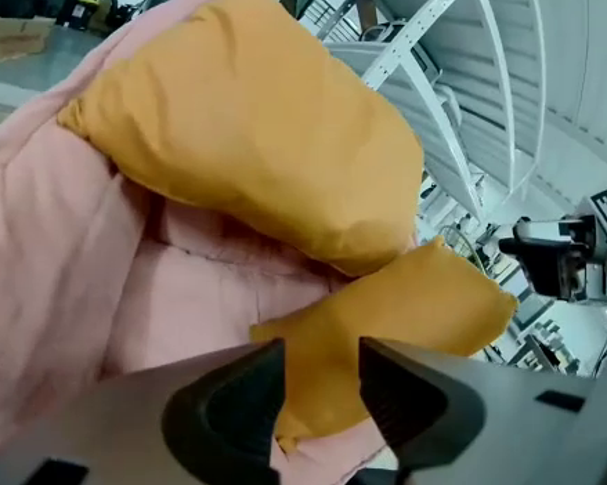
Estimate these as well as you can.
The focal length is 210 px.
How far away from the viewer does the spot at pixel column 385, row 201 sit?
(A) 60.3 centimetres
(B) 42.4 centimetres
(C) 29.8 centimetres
C

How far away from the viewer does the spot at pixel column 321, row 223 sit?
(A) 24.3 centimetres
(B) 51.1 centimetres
A

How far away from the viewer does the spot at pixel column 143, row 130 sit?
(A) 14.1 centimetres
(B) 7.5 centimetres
A

